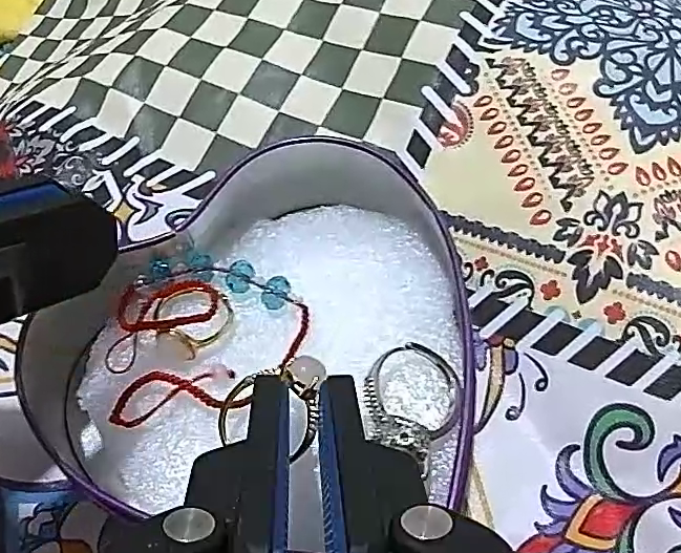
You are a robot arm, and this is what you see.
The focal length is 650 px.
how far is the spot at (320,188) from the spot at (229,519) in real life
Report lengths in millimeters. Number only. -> 93
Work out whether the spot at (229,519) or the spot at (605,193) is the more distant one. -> spot at (605,193)
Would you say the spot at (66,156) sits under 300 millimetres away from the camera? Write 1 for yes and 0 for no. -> 1
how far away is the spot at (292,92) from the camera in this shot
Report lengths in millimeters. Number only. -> 197
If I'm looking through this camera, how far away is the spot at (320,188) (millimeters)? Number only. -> 156
